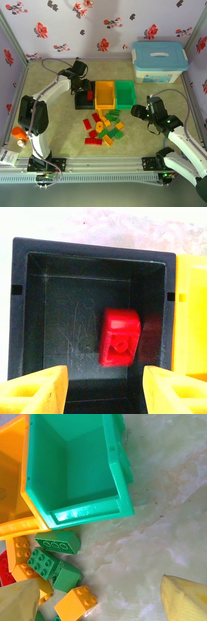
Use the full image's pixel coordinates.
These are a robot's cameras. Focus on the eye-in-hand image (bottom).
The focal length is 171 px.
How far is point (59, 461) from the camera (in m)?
0.272
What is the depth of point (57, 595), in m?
0.261
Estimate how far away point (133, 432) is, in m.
0.255
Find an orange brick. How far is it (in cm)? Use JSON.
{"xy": [75, 604], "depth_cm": 21.1}
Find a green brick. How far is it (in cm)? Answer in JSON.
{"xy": [58, 541], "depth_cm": 25.0}
